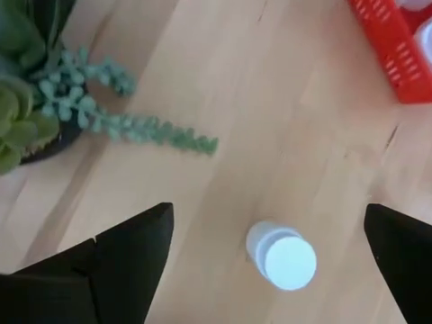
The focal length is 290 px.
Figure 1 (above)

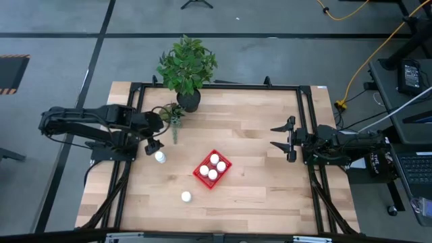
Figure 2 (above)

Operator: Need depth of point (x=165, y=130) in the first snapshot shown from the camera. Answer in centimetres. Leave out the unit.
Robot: 26.2
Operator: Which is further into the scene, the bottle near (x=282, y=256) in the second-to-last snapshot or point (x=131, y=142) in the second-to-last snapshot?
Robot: point (x=131, y=142) in the second-to-last snapshot
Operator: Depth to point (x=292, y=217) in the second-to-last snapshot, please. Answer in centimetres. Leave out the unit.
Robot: 26.8
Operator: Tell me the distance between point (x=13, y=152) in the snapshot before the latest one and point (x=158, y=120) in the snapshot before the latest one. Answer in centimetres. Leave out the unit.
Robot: 11.3
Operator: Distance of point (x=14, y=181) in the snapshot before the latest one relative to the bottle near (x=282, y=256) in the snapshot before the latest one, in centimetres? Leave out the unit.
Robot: 22.8
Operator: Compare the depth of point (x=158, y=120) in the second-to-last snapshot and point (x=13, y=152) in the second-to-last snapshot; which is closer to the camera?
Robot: point (x=13, y=152) in the second-to-last snapshot
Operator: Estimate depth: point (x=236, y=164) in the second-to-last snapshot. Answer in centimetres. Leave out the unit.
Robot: 26.9
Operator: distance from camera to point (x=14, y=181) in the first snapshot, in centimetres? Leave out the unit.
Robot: 25.4
